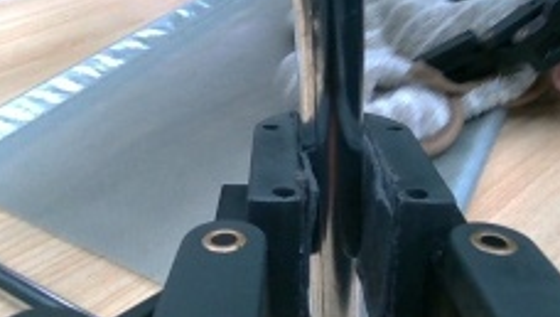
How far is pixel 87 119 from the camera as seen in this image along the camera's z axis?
1.025ft

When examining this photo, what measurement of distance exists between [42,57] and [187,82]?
5.12 inches

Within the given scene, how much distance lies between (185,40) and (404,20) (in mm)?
177

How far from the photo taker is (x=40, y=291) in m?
0.207

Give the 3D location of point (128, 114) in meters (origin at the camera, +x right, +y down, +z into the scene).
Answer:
(-0.090, -0.027, 0.314)

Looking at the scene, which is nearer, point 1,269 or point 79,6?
point 1,269

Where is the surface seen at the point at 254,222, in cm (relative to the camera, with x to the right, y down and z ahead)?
(-0.4, 0.9, 7.9)

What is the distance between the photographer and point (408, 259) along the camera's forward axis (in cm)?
7.9

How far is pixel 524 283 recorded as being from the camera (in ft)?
0.210

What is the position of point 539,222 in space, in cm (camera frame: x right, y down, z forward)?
(10.6, 2.6, 22.0)

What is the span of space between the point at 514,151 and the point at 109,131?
0.703ft

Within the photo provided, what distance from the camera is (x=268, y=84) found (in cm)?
33.0

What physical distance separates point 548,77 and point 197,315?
0.267 metres

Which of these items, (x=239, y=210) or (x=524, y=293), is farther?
(x=239, y=210)

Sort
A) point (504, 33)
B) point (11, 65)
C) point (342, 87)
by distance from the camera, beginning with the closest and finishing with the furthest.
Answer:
1. point (342, 87)
2. point (504, 33)
3. point (11, 65)

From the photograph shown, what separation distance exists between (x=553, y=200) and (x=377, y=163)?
17.5 centimetres

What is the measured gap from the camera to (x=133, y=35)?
1.335 ft

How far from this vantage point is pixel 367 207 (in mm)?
90

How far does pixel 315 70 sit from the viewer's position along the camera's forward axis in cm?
8.4

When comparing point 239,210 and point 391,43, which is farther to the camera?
point 391,43

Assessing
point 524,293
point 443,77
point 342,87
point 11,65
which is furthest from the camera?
point 11,65

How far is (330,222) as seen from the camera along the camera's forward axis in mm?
93

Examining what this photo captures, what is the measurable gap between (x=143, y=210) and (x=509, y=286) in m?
0.201
